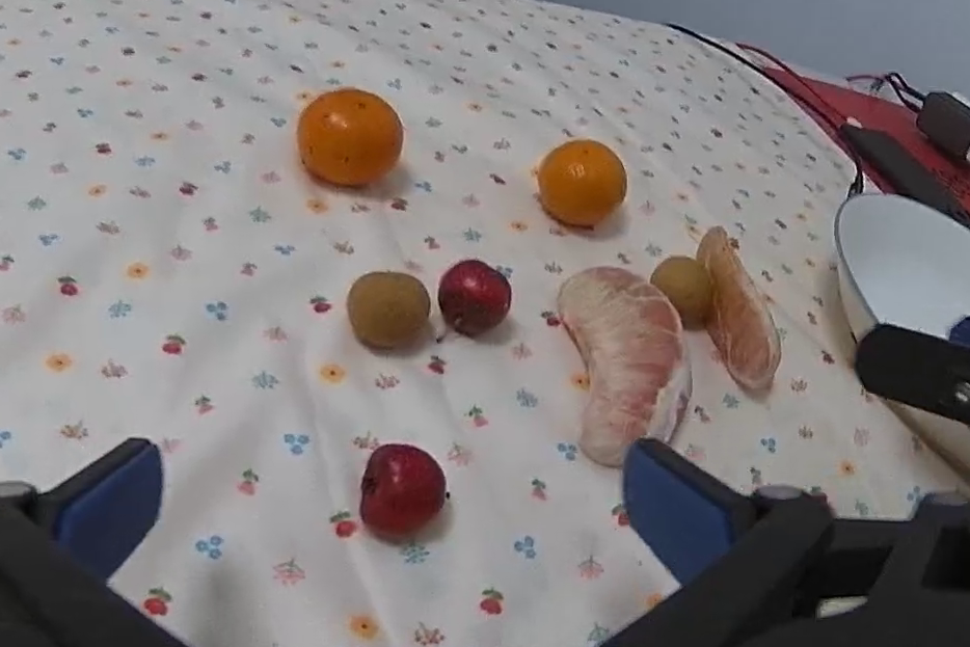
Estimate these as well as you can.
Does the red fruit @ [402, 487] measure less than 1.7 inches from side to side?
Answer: Yes
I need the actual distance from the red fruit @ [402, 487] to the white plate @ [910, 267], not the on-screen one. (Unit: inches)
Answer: Around 13.5 inches
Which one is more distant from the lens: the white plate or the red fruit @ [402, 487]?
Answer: The white plate
